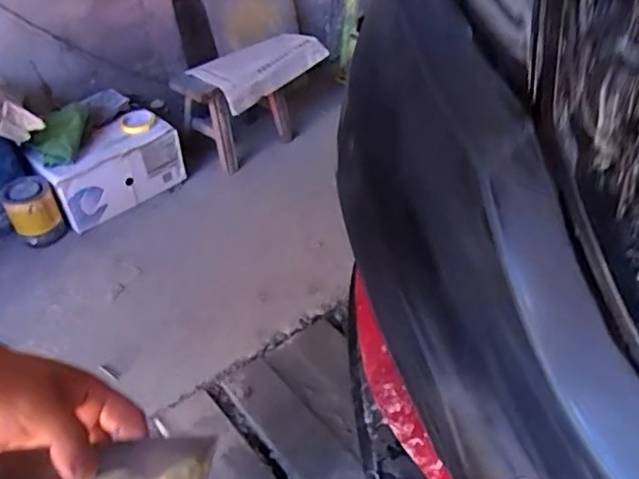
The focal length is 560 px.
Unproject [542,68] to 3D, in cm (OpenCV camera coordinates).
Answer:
(12.3, -9.5, 31.0)

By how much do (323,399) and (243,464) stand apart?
0.623ft

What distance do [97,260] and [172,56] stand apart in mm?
692

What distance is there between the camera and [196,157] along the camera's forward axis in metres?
1.600

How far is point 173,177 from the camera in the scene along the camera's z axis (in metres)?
1.546

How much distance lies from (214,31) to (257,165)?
47.9 cm

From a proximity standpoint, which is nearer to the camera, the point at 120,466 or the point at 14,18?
the point at 120,466

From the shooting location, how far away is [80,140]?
1.372 metres

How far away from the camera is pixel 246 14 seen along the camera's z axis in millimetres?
1756

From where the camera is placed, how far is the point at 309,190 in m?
1.527

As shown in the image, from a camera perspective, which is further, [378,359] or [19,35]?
[19,35]

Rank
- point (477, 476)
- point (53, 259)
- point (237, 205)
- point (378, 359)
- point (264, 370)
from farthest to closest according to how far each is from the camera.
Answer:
point (237, 205) → point (53, 259) → point (264, 370) → point (378, 359) → point (477, 476)

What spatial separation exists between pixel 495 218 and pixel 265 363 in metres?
0.843

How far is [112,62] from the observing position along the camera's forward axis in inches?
62.00

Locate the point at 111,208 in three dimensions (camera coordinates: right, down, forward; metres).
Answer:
(-0.542, -0.081, 1.455)

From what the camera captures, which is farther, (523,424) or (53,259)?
(53,259)

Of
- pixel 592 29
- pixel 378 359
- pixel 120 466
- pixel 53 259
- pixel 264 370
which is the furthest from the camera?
pixel 53 259

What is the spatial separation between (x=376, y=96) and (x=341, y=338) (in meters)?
0.747

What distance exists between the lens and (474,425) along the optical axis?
1.284 feet

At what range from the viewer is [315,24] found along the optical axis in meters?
2.031

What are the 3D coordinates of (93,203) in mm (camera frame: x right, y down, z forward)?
(-566, -90, 1400)

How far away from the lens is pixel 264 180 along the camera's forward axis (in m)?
1.577

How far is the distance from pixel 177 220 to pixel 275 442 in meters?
0.690
